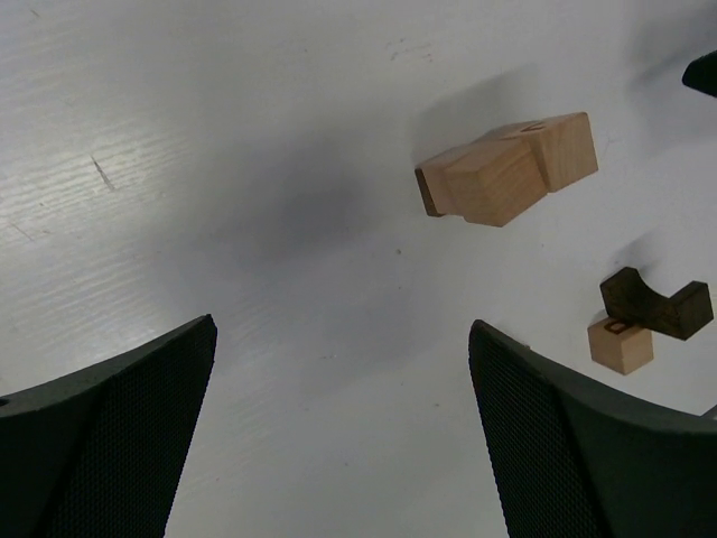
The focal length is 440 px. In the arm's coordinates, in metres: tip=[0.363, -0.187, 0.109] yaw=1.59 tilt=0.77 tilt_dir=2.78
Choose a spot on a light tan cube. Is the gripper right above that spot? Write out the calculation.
Light tan cube: at (621, 346)
Spot straight below the gripper: (284, 272)
Gap right in the image ~ 0.234 m
Gap up in the image ~ -0.063 m
Image right, in the arm's axes = (cos(yaw), sin(yaw)) = (cos(1.59), sin(1.59)) = (-0.019, 1.000)
Image up, in the arm's axes = (-sin(yaw), cos(yaw)) = (-1.000, -0.019)
Move = gap right * image right + gap up * image up = 0.234 * (-0.019, 1.000) + (-0.063) * (-1.000, -0.019) = (0.059, 0.235) m
Goal = tip + move = (0.363, -0.187) + (0.059, 0.235) = (0.422, 0.048) m
Length of the move = sqrt(0.059**2 + 0.235**2) = 0.242 m
Lined up (within 0.02 m)? 0.242 >= 0.02, so no
